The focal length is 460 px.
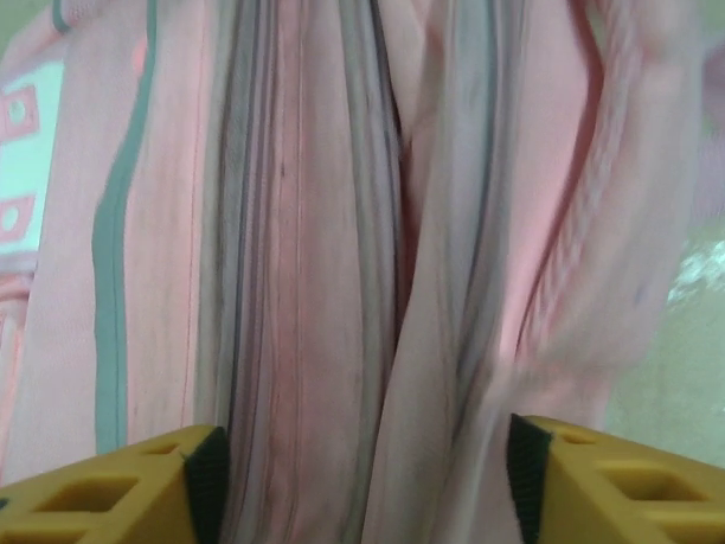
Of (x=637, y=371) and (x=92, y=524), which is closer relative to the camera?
(x=92, y=524)

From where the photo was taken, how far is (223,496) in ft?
0.300

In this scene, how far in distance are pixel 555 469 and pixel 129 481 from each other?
6.6 cm

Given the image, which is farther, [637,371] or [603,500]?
[637,371]

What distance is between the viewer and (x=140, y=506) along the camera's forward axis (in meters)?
0.062

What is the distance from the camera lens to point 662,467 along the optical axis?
0.069 m

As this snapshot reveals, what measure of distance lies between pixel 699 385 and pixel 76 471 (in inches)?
7.72

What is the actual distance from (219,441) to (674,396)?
0.167m

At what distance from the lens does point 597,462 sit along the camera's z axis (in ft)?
0.233

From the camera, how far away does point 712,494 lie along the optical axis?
0.061 m

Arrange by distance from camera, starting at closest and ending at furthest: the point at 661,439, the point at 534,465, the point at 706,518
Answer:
1. the point at 706,518
2. the point at 534,465
3. the point at 661,439

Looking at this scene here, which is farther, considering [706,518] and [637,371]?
[637,371]

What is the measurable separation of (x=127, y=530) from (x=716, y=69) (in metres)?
0.250

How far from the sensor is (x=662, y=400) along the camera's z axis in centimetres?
17.3

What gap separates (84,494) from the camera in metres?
0.071

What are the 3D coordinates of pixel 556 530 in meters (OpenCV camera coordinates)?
(0.030, 0.040, 0.072)

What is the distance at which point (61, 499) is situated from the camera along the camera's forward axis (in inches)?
2.61

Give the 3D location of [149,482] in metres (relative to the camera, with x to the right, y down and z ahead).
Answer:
(-0.032, 0.031, 0.068)

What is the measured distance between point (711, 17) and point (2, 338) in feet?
1.160

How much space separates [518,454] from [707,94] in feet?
0.613

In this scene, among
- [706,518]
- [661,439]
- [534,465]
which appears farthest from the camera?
[661,439]

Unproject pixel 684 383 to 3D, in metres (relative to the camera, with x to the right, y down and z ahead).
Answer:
(0.120, 0.042, 0.171)

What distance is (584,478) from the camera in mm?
66
